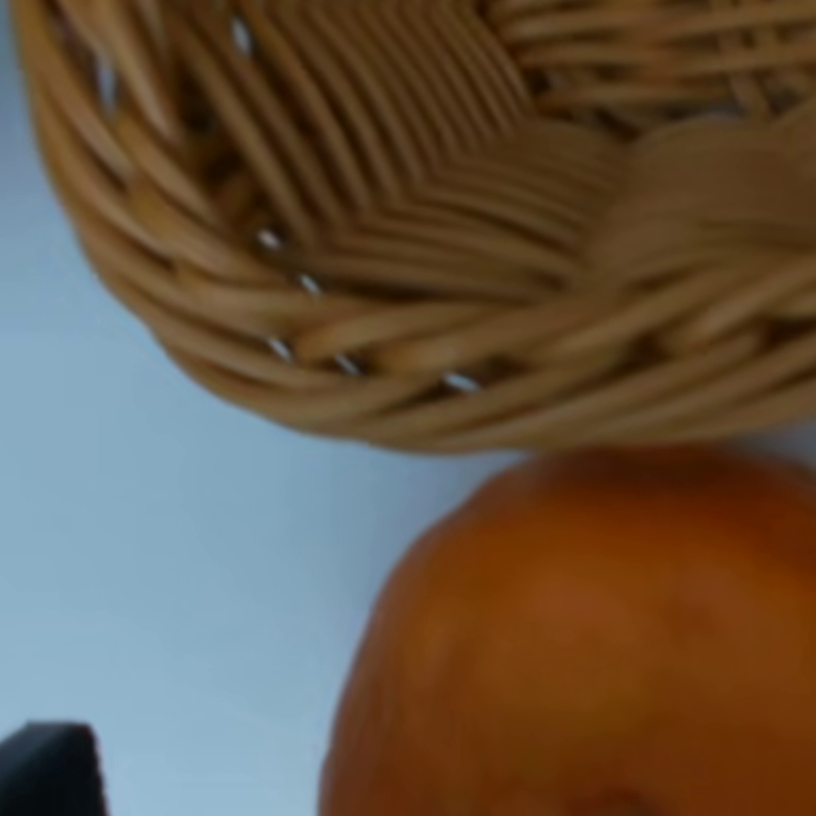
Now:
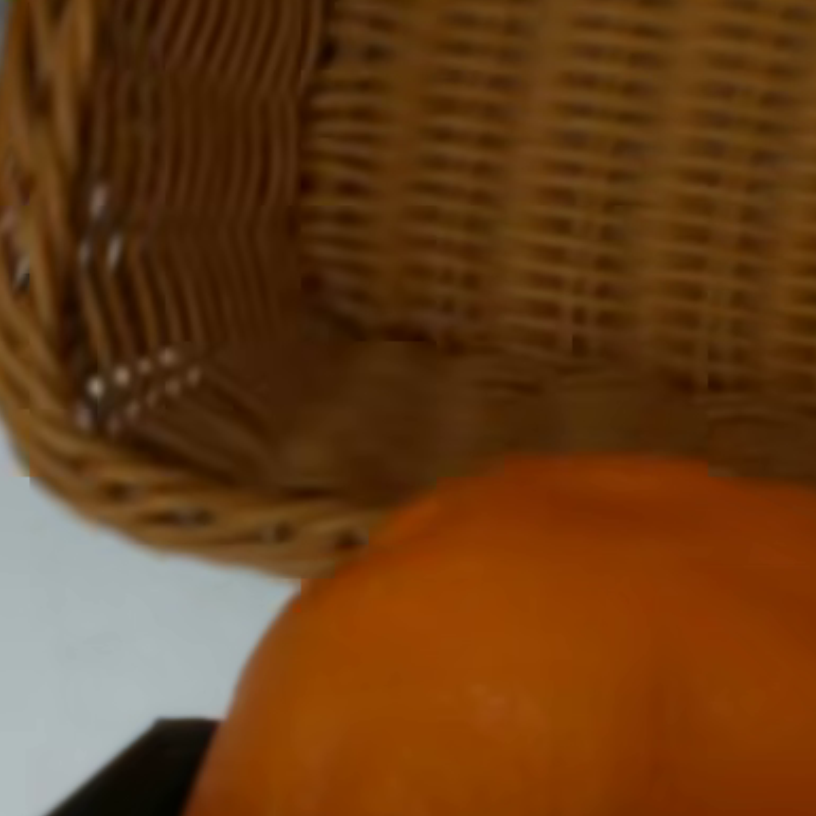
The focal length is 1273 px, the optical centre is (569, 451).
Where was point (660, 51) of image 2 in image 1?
out of view
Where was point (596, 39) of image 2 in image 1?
out of view
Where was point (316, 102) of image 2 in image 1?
out of view
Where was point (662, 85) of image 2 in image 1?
out of view
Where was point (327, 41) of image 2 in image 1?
out of view
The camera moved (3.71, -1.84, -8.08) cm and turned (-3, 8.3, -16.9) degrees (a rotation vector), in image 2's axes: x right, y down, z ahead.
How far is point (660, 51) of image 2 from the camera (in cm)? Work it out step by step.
In image 1: out of view, so can't triangulate
Estimated depth ≈ 24.2 cm
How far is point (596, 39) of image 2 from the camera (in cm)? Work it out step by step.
In image 1: out of view, so can't triangulate
Estimated depth ≈ 24.2 cm
